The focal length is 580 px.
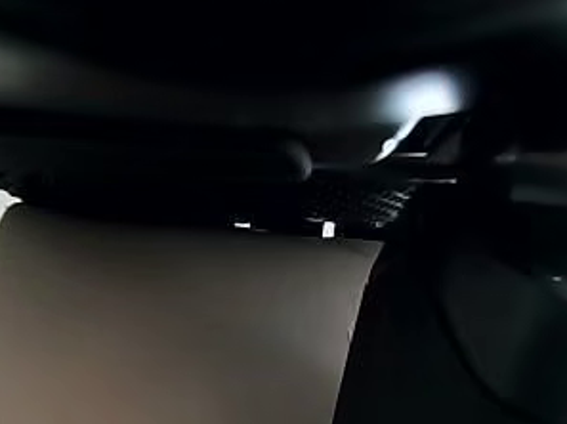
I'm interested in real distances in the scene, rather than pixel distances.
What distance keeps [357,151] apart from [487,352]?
2.4 centimetres

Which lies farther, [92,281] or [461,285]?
[92,281]

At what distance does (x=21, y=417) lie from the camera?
0.075 meters

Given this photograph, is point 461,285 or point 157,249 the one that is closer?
point 461,285

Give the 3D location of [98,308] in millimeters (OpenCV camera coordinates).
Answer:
(-26, 13, 80)

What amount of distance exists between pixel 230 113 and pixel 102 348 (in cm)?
4.1

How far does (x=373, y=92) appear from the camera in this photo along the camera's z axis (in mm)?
57

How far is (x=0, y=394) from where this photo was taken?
2.95 inches

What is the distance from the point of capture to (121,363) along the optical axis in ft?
0.257

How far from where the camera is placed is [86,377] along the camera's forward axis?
77 millimetres

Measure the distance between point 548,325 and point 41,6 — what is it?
0.166 ft

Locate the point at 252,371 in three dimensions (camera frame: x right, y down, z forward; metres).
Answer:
(-0.004, 0.023, 0.081)

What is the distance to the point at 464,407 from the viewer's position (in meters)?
0.056

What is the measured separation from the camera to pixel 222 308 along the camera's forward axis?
0.275ft

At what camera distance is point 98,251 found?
3.27 inches

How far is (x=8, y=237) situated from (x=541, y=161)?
6.8cm

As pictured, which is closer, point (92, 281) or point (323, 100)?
point (323, 100)

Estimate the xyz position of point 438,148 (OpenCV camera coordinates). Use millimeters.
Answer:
(16, -6, 64)

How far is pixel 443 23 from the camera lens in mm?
52

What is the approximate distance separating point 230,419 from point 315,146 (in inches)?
1.62
